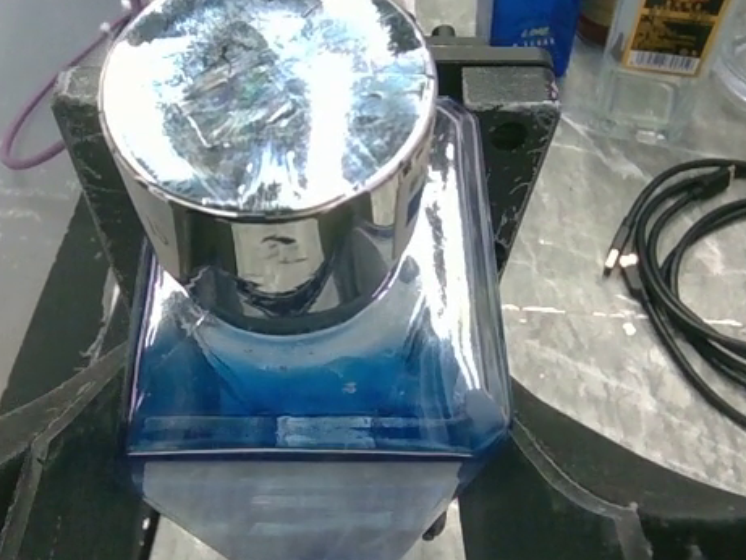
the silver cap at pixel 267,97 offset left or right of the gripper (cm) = 0.1 to the left
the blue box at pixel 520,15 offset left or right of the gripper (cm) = 13.4 to the right
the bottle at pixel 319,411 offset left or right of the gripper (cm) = 0.5 to the right
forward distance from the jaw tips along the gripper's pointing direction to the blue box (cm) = 35.9
